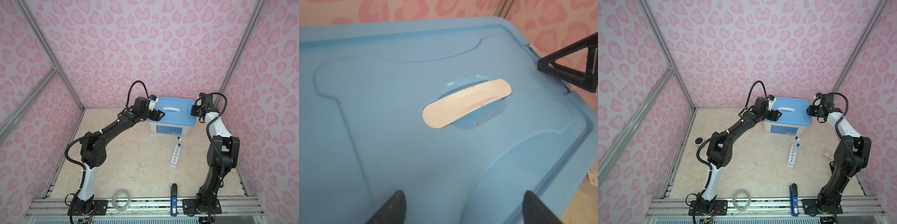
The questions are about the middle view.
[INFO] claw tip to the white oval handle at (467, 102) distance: 8.3cm
